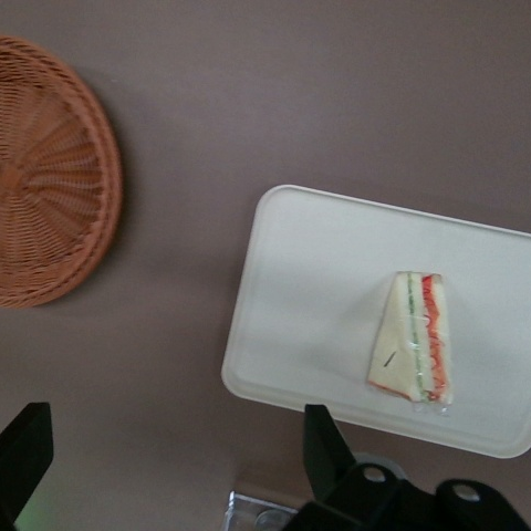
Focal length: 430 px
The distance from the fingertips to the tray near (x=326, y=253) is 36 cm.
